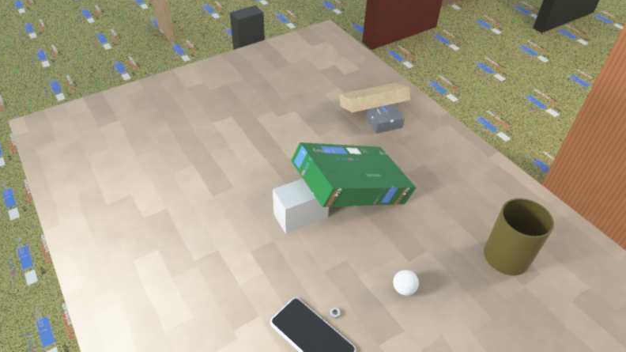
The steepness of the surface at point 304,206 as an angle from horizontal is 89 degrees.
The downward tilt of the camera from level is 47 degrees.
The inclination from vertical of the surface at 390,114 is 90 degrees.
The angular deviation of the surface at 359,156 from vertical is 65 degrees.
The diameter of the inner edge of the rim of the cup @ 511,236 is 8 centimetres.
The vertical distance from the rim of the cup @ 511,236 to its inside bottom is 11 centimetres.
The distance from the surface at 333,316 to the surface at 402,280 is 14 centimetres.
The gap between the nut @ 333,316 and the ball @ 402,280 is 11 centimetres.
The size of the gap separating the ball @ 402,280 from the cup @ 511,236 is 15 centimetres.
